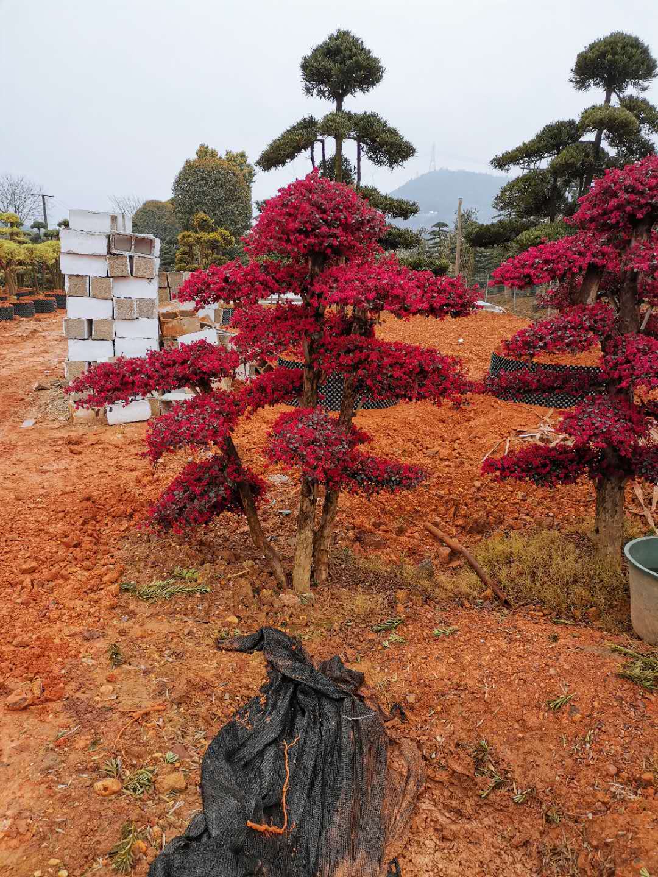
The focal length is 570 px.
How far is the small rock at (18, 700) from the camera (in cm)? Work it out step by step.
Edges: (5, 700), (34, 700)
True size ≈ 17.0 cm
Apparent size = 34 - 5 = 29 px
Distance = focal length × true size / apparent size = 570 × 17.0 / 29 = 334.1 cm
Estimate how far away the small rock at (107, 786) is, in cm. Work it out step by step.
Edges: (93, 791), (121, 783)
True size ≈ 14.4 cm
Apparent size = √((121 - 93)² + (791 - 783)²) = 29 px
Distance = focal length × true size / apparent size = 570 × 14.4 / 29 = 283.0 cm
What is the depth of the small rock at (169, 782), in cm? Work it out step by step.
Edges: (155, 782), (186, 782)
True size ≈ 16.1 cm
Apparent size = 186 - 155 = 31 px
Distance = focal length × true size / apparent size = 570 × 16.1 / 31 = 296.0 cm
